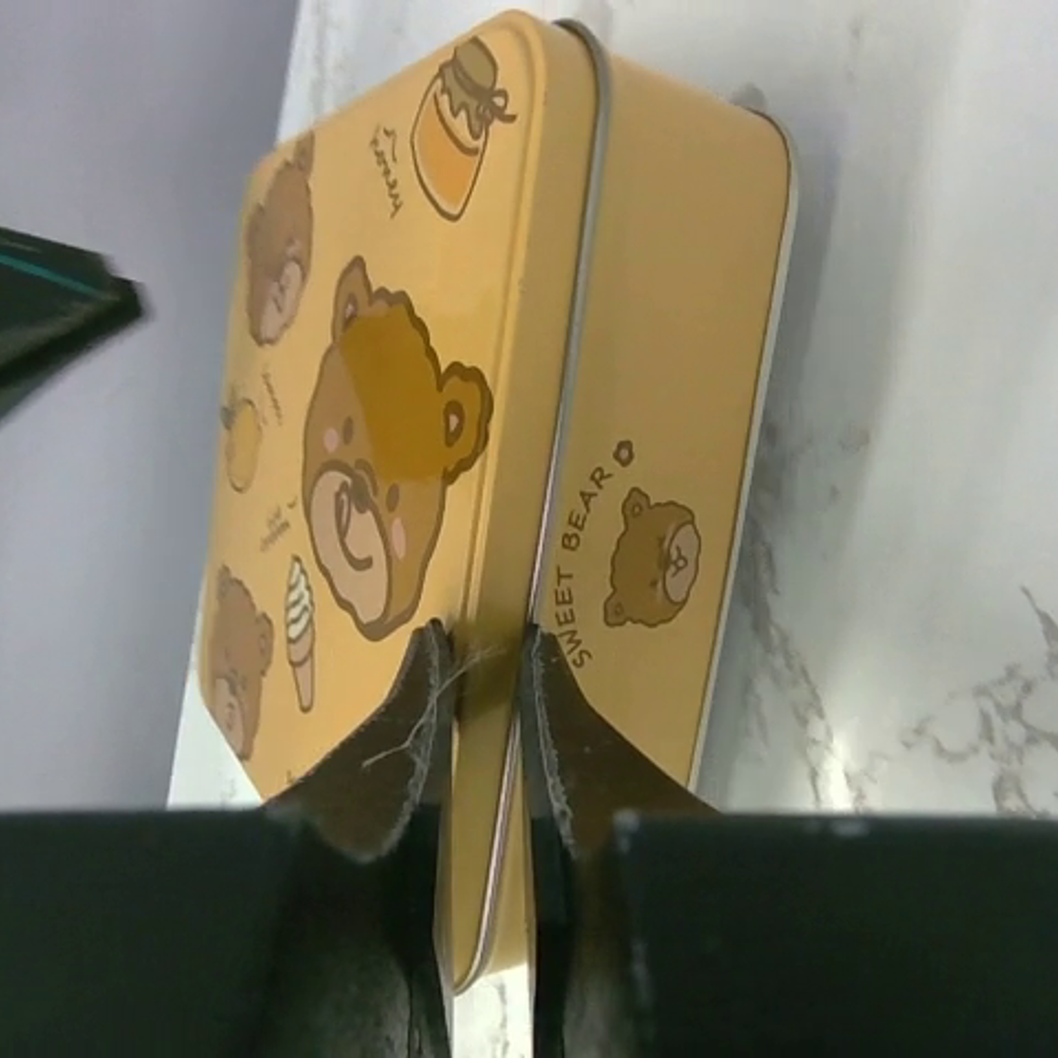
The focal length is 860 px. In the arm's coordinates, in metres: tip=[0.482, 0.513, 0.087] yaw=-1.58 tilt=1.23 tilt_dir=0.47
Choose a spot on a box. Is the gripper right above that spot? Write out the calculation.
Box: pixel (514, 265)
Going straight down, the gripper lands at: (603, 649)
Gap right in the image: about 0.021 m (as if seen from straight overhead; perspective puts the point's pixel left of the landing spot)
Gap up in the image: about 0.059 m
Image right, in the arm's axes = (cos(yaw), sin(yaw)) = (cos(-1.58), sin(-1.58)) = (-0.009, -1.000)
Image up, in the arm's axes = (-sin(yaw), cos(yaw)) = (1.000, -0.009)
Move = gap right * image right + gap up * image up = 0.021 * (-0.009, -1.000) + 0.059 * (1.000, -0.009) = (0.059, -0.022) m
New position = tip + move = (0.482, 0.513) + (0.059, -0.022) = (0.541, 0.491) m
Distance to move = sqrt(0.059^2 + (-0.022)^2) = 0.063 m
Lined up (within 0.02 m)? 0.063 >= 0.02, so no
